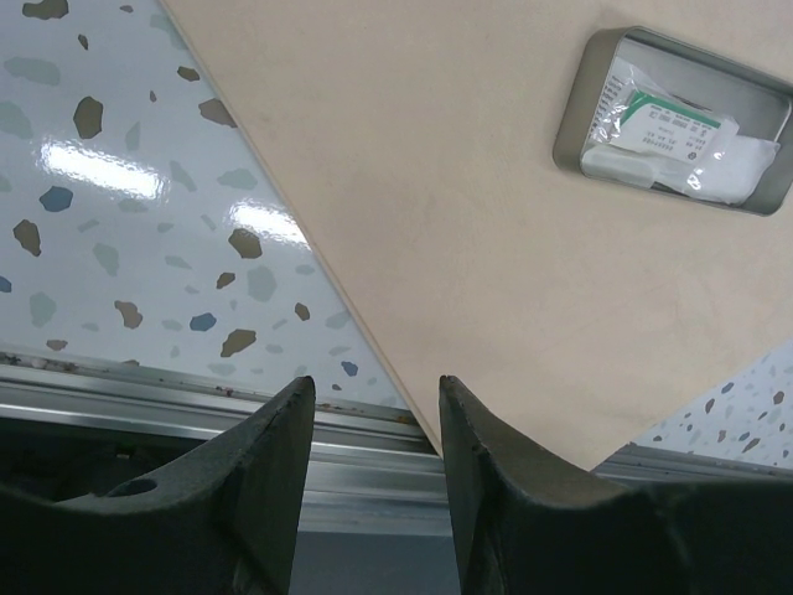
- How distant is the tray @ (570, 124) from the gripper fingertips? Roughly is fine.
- 9in
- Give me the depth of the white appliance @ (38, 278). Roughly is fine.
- can't see any white appliance
